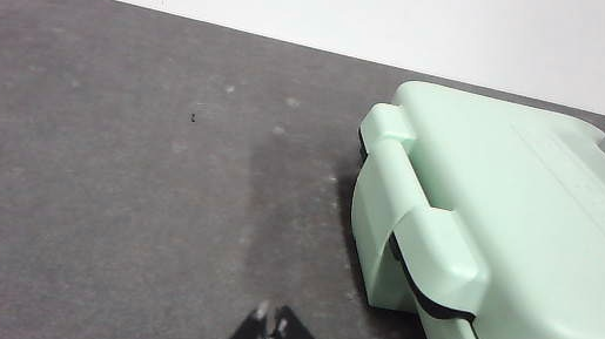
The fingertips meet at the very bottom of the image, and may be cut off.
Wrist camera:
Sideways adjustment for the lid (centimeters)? right: 13 cm
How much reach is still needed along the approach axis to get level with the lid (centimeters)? 13 cm
